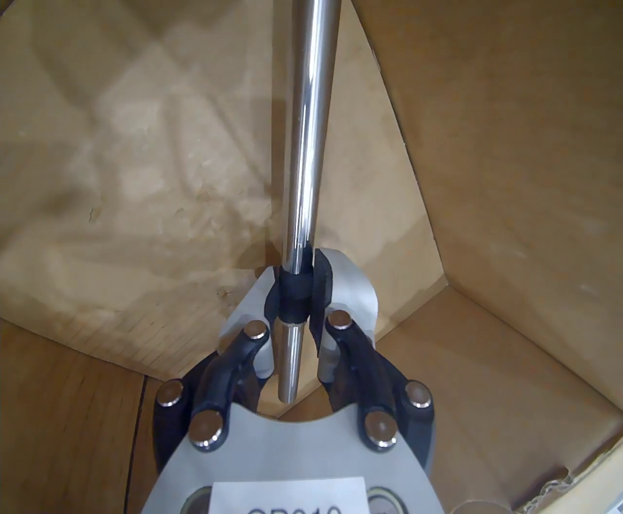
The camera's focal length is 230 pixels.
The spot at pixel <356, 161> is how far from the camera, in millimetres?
approx. 140 mm
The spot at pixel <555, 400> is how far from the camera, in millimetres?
approx. 144 mm
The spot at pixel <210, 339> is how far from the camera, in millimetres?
approx. 164 mm
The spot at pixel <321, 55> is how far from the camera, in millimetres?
approx. 75 mm
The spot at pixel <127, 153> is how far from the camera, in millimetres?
approx. 99 mm
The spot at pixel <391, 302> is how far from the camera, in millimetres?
approx. 214 mm
